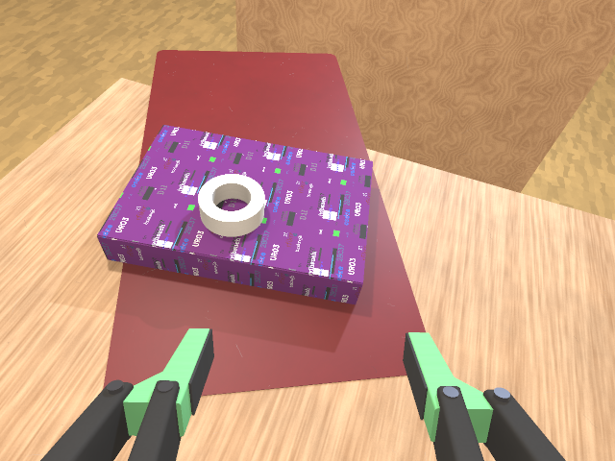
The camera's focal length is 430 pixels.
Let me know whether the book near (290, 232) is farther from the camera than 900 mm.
No

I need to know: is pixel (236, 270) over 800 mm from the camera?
No

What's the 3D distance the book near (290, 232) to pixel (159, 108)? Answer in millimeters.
I get 257 mm.

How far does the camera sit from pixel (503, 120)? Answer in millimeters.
Estimated at 799 mm.

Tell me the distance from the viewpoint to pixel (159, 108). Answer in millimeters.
It's about 505 mm away.

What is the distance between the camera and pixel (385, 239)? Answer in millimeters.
About 411 mm.

